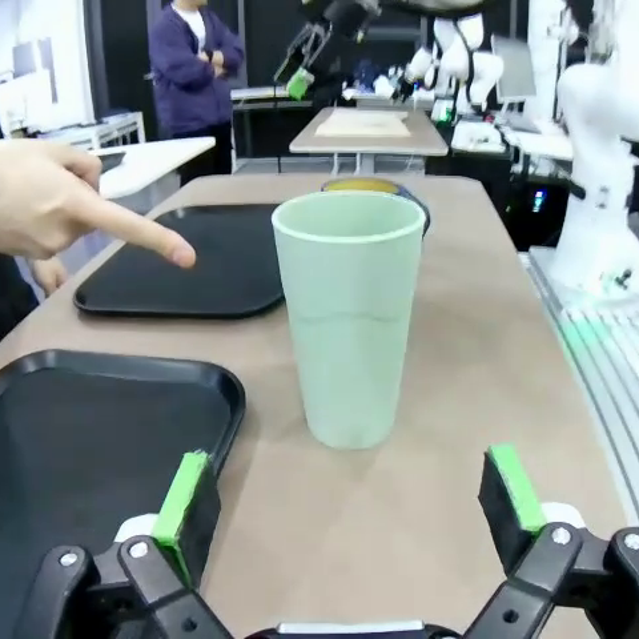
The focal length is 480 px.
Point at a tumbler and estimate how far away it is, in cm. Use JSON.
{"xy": [346, 320], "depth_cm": 26.5}
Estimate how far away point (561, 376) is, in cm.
39.6
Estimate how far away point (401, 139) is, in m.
1.85
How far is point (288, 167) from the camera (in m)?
4.54
